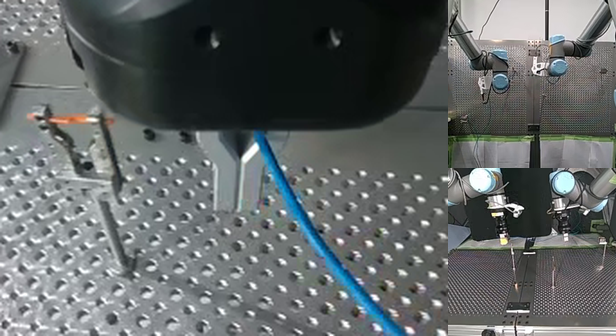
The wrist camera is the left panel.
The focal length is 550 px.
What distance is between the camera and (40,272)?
0.38 m

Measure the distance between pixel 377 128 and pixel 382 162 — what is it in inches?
1.33

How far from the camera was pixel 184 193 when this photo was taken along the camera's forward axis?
1.367ft

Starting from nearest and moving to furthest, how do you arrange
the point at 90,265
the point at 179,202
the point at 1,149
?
the point at 90,265, the point at 179,202, the point at 1,149

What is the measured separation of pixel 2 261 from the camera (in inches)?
15.11

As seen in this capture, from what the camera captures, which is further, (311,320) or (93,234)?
(93,234)

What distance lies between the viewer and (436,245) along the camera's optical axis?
1.285ft

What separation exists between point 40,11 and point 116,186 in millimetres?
325

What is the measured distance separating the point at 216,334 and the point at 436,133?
0.24 metres

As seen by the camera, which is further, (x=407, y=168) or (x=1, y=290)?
(x=407, y=168)

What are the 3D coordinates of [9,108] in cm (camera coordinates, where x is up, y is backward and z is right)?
(5.1, -46.3, -18.4)

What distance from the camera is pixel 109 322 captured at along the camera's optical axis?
36.1cm

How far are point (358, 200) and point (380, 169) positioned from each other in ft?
0.11

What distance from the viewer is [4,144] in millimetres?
442

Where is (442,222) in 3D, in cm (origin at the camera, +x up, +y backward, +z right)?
(-3.9, -40.2, 15.6)

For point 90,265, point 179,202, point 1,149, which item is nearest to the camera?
point 90,265

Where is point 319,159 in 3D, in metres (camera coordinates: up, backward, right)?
(0.007, -0.434, 0.075)

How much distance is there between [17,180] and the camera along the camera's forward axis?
0.42 meters

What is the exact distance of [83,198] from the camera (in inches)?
16.28

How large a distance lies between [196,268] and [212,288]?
1.8 cm

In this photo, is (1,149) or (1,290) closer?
(1,290)

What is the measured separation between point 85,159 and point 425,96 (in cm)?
28.7

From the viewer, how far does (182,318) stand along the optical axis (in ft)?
1.18
